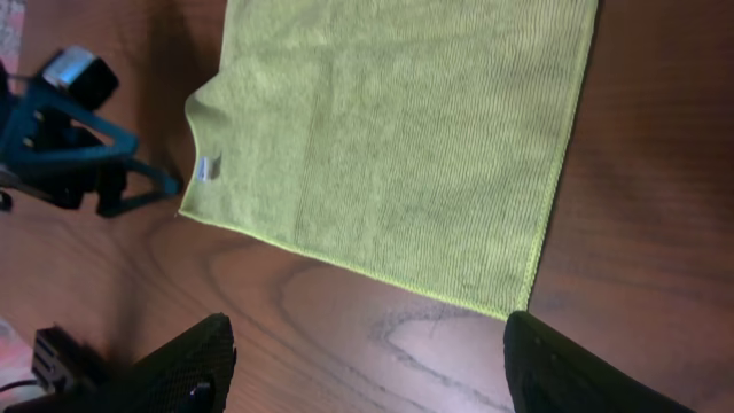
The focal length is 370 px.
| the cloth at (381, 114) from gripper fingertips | 6.7 inches. |
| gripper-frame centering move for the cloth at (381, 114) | 0.4 inches right and 1.0 inches up. |
